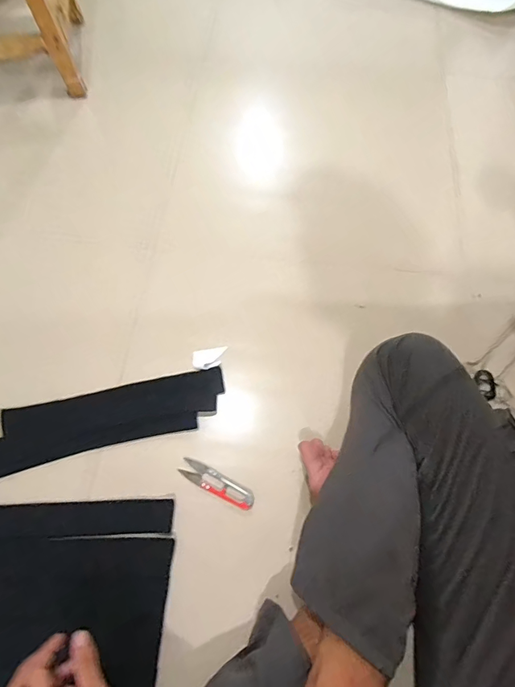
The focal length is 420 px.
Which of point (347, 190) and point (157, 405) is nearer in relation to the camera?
point (157, 405)

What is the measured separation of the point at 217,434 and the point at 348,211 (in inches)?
20.59

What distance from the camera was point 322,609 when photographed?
470mm

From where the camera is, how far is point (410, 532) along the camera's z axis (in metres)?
0.464

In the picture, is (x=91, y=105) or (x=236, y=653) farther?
(x=91, y=105)

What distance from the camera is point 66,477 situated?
0.626 metres

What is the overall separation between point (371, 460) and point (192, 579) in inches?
11.34

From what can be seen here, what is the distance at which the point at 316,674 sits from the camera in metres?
0.446

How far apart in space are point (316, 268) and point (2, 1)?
1.109 meters

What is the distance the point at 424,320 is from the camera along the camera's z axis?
0.756 meters

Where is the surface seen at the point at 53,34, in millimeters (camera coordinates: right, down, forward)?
(-414, -628, 838)

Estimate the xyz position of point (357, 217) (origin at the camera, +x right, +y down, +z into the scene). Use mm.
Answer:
(203, -256, 843)

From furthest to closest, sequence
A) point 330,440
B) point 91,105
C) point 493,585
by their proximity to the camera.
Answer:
point 91,105
point 330,440
point 493,585

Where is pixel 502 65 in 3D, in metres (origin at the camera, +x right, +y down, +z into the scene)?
(0.649, -0.739, 1.087)

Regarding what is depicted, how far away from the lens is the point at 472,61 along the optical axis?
111.7cm

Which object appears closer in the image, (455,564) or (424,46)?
(455,564)

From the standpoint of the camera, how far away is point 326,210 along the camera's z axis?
0.861m

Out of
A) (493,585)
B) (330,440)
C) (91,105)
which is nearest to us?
(493,585)

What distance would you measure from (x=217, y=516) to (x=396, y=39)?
1.315 metres

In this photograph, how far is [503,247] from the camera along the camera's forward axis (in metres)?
0.778

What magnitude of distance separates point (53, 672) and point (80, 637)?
0.038 meters

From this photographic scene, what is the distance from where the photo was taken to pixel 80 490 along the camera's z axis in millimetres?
615

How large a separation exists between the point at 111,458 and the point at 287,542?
289mm
